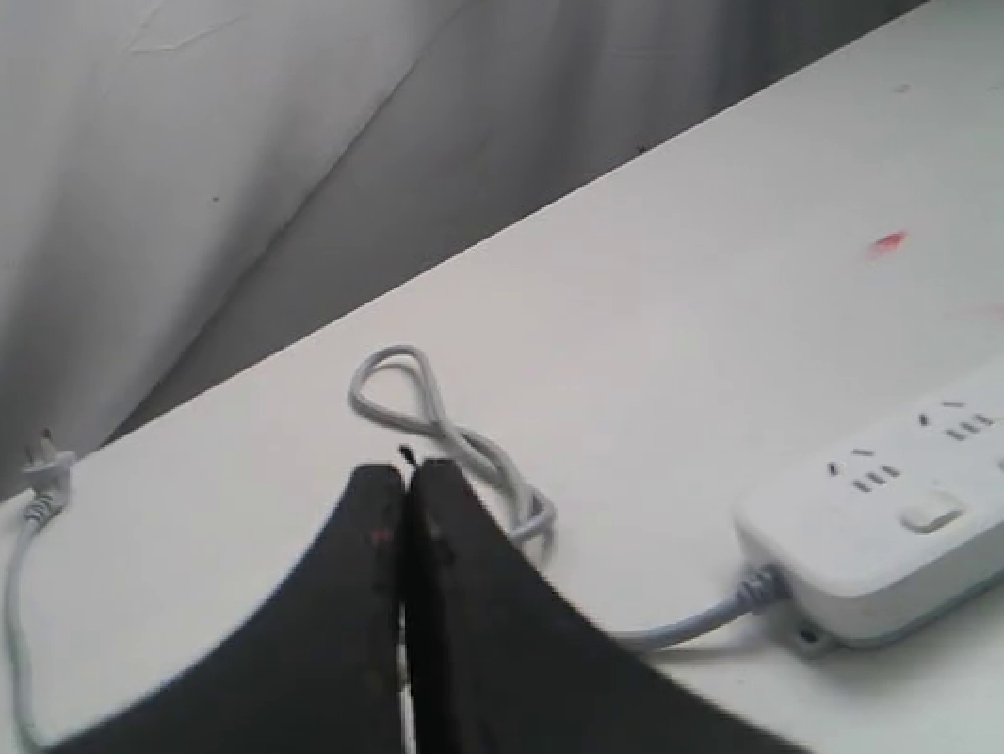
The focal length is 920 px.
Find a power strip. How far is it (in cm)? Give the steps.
Pixel: (908, 538)
Edges: (861, 433), (954, 603)
Size in the image = √((954 - 861)² + (603 - 433)²) = 194 px
Physical size ≈ 7.1 cm
Distance = focal length × physical size / size in the image = 920 × 7.1 / 194 = 33.7 cm
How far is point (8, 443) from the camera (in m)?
0.922
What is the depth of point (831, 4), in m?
1.254
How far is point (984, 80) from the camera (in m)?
0.702
